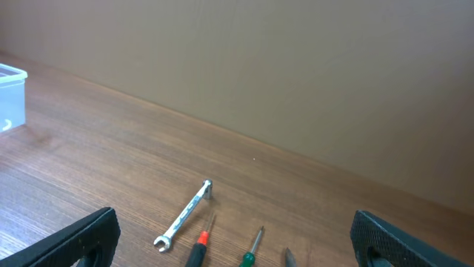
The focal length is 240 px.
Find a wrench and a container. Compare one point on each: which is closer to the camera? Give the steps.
Wrench: pixel (164, 239), depth ~ 29.3 cm
Container: pixel (13, 76), depth ~ 38.3 cm
Depths: 29.3 < 38.3
Closer: wrench
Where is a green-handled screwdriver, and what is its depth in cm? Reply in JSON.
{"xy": [249, 256], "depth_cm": 29.6}
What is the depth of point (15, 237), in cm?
25.9
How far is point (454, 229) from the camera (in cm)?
49.4
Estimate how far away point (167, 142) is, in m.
0.52
